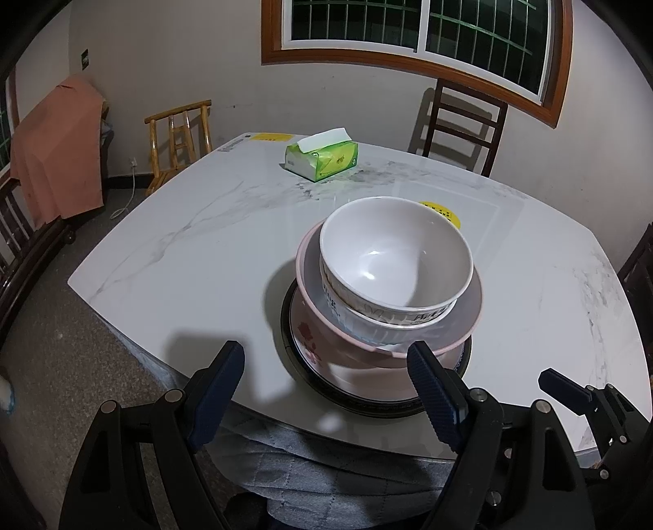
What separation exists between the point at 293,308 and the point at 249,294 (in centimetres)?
8.4

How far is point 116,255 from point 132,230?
0.224 ft

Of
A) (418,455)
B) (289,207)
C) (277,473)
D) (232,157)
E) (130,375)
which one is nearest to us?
(418,455)

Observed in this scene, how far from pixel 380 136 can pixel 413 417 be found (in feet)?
4.07

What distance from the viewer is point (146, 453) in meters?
0.53

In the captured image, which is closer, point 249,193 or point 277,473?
point 277,473

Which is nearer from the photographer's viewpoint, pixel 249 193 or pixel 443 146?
pixel 249 193

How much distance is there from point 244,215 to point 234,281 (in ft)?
0.48

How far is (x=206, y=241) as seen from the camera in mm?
349

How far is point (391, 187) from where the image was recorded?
47.7 cm

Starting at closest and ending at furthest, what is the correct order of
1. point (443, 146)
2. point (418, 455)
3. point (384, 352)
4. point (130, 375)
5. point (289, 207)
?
point (384, 352) → point (418, 455) → point (289, 207) → point (130, 375) → point (443, 146)

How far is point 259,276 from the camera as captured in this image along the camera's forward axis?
1.010ft

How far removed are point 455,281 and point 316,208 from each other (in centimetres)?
29.0

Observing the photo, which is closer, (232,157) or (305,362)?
(305,362)

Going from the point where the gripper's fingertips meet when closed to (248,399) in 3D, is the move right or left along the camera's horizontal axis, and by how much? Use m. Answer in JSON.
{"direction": "left", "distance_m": 0.072}

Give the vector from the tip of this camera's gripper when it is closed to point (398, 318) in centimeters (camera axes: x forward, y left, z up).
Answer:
(1.9, -4.5, 0.9)

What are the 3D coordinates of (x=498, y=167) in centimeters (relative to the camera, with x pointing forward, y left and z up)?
(99.8, -90.9, 58.0)

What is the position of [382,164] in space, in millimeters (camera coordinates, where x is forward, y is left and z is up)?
(555, -139, 273)

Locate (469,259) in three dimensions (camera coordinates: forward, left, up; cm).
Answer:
(16.6, -10.8, 1.4)

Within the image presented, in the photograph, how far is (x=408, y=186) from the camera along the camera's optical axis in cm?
48.6

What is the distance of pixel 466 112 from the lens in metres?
0.80

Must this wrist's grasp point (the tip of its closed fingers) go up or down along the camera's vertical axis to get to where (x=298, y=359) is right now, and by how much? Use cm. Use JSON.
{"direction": "down", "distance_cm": 3.3}

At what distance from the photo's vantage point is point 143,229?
1.225 feet

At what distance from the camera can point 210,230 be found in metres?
0.37

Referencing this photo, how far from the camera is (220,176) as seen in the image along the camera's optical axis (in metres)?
0.50

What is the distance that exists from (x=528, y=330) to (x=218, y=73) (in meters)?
1.65

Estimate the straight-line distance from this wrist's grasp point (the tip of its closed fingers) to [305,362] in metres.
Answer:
0.07
